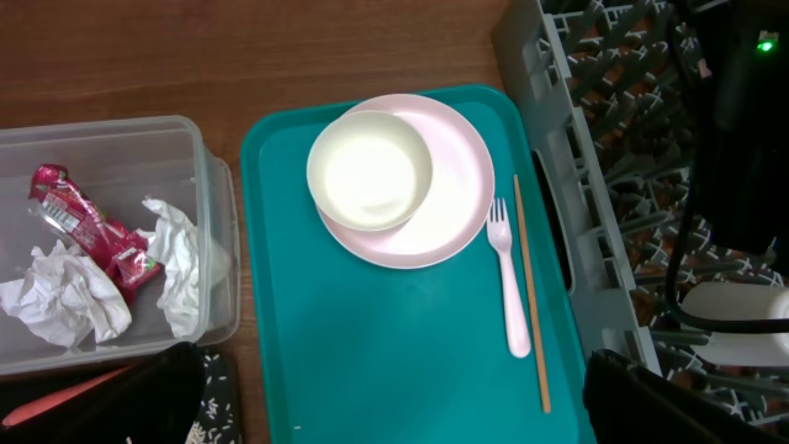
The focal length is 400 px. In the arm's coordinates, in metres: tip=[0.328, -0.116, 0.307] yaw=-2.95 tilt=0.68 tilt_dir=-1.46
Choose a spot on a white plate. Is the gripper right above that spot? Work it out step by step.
White plate: pixel (417, 244)
Going straight down, the gripper lands at: (373, 326)
Gap right in the image ≈ 0.042 m
Gap up in the image ≈ 0.081 m
Image right, in the arm's axes = (cos(yaw), sin(yaw)) = (cos(-2.95), sin(-2.95)) = (-0.982, -0.190)
Image up, in the arm's axes = (-sin(yaw), cos(yaw)) = (0.190, -0.982)
Move = gap right × image right + gap up × image up = 0.042 × (-0.982, -0.190) + 0.081 × (0.190, -0.982) = (-0.026, -0.088) m
Target = tip + move = (0.328, -0.116) + (-0.026, -0.088) = (0.302, -0.204) m
Distance to move = √((-0.026)² + (-0.088)²) = 0.092 m
Lined up (within 0.02 m)? 0.092 ≥ 0.02, so no
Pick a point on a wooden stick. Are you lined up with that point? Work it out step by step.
Wooden stick: pixel (519, 202)
Going straight down, the gripper lands at: (373, 326)
Gap right in the image ≈ 0.152 m
Gap up in the image ≈ 0.128 m
Image right, in the arm's axes = (cos(yaw), sin(yaw)) = (cos(-2.95), sin(-2.95)) = (-0.982, -0.190)
Image up, in the arm's axes = (-sin(yaw), cos(yaw)) = (0.190, -0.982)
Move = gap right × image right + gap up × image up = 0.152 × (-0.982, -0.190) + 0.128 × (0.190, -0.982) = (-0.125, -0.155) m
Target = tip + move = (0.328, -0.116) + (-0.125, -0.155) = (0.203, -0.271) m
Distance to move = √((-0.125)² + (-0.155)²) = 0.199 m
Lined up (within 0.02 m)? 0.199 ≥ 0.02, so no
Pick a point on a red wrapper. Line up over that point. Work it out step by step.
Red wrapper: pixel (116, 247)
Going straight down, the gripper lands at: (373, 326)
Gap right in the image ≈ -0.237 m
Gap up in the image ≈ 0.067 m
Image right, in the arm's axes = (cos(yaw), sin(yaw)) = (cos(-2.95), sin(-2.95)) = (-0.982, -0.190)
Image up, in the arm's axes = (-sin(yaw), cos(yaw)) = (0.190, -0.982)
Move = gap right × image right + gap up × image up = -0.237 × (-0.982, -0.190) + 0.067 × (0.190, -0.982) = (0.245, -0.021) m
Target = tip + move = (0.328, -0.116) + (0.245, -0.021) = (0.573, -0.137) m
Distance to move = √(0.245² + (-0.021)²) = 0.246 m
Lined up before moving (within 0.02 m)? 0.246 ≥ 0.02, so no
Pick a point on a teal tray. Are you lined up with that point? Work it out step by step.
Teal tray: pixel (392, 370)
Going straight down, the gripper lands at: (373, 326)
Gap right in the image ≈ 0.019 m
Gap up in the image ≈ -0.041 m
Image right, in the arm's axes = (cos(yaw), sin(yaw)) = (cos(-2.95), sin(-2.95)) = (-0.982, -0.190)
Image up, in the arm's axes = (-sin(yaw), cos(yaw)) = (0.190, -0.982)
Move = gap right × image right + gap up × image up = 0.019 × (-0.982, -0.190) + (-0.041) × (0.190, -0.982) = (-0.026, 0.037) m
Target = tip + move = (0.328, -0.116) + (-0.026, 0.037) = (0.302, -0.079) m
Distance to move = √((-0.026)² + 0.037²) = 0.045 m
Lined up (within 0.02 m)? 0.045 ≥ 0.02, so no
